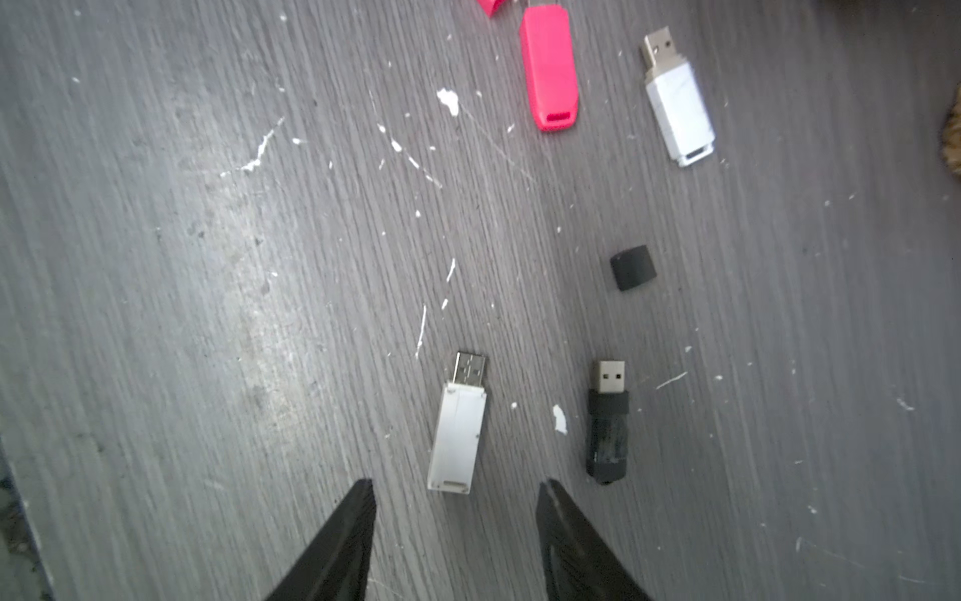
TCP to the white USB drive located at [672, 90] along tool axis: 11 centimetres
forward distance from the fingertips along the tool axis to the red drive located at [545, 26]: 10 centimetres
the white USB drive located at [672, 90] horizontal offset from tool tip: Right: 9 centimetres
